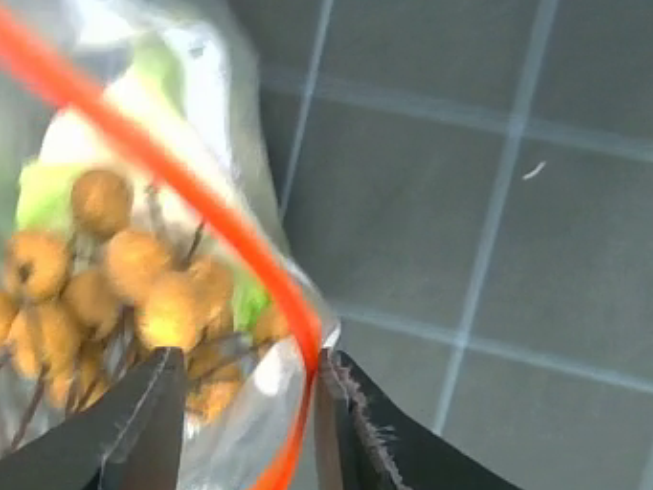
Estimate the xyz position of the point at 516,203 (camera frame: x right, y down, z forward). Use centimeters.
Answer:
(9.3, -2.0, 38.0)

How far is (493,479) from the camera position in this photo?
8.5 centimetres

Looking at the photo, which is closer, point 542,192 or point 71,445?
point 71,445

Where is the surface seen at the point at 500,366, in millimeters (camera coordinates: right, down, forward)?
(87, 62, 386)

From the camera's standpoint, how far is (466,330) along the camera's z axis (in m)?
0.387

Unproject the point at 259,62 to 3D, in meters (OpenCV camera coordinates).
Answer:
(-0.035, -0.095, 0.392)

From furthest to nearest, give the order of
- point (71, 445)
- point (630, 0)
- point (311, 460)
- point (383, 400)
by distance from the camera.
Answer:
point (311, 460)
point (630, 0)
point (383, 400)
point (71, 445)

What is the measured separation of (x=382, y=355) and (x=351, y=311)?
0.028 meters

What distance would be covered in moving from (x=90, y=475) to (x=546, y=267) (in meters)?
0.332

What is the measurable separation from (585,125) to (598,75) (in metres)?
0.024

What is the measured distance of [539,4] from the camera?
14.68 inches

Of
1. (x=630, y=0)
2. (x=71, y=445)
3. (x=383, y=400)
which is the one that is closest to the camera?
(x=71, y=445)

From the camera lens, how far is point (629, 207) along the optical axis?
373 millimetres

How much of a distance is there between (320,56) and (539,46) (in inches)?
4.18

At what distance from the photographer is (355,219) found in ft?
1.281

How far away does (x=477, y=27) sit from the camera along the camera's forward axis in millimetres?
377

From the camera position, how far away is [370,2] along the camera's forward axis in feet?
1.255

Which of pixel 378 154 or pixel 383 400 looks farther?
pixel 378 154

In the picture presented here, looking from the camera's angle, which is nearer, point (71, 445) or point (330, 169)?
point (71, 445)

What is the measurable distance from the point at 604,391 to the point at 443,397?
3.06 inches

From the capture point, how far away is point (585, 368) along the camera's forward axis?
38.1cm

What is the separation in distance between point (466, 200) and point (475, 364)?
0.084 metres

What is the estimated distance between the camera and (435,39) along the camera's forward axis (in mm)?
380
